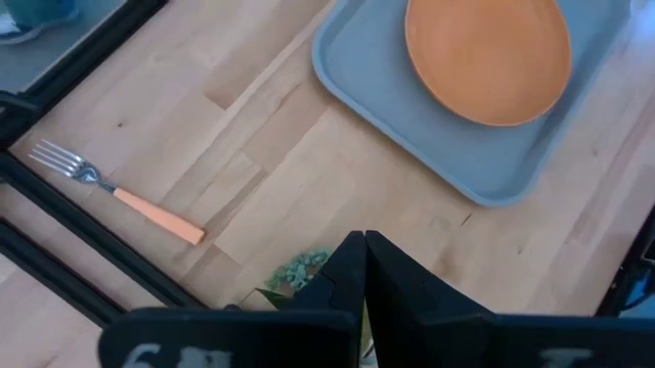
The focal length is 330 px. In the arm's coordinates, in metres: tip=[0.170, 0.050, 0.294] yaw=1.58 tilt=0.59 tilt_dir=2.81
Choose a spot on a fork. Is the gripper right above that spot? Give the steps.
Fork: pixel (48, 153)
Spot straight below the gripper: (285, 251)
Gap right in the picture ≈ -0.268 m
Gap up in the picture ≈ 0.108 m
Picture right, in the arm's axes = (cos(yaw), sin(yaw)) = (cos(1.58), sin(1.58)) = (-0.009, 1.000)
Picture up, in the arm's axes = (-sin(yaw), cos(yaw)) = (-1.000, -0.009)
Move = gap right × picture right + gap up × picture up = -0.268 × (-0.009, 1.000) + 0.108 × (-1.000, -0.009) = (-0.106, -0.269) m
New position = tip + move = (0.170, 0.050) + (-0.106, -0.269) = (0.064, -0.219) m
Distance to move = √((-0.106)² + (-0.269)²) = 0.289 m
Lined up (within 0.02 m)? 0.289 ≥ 0.02, so no
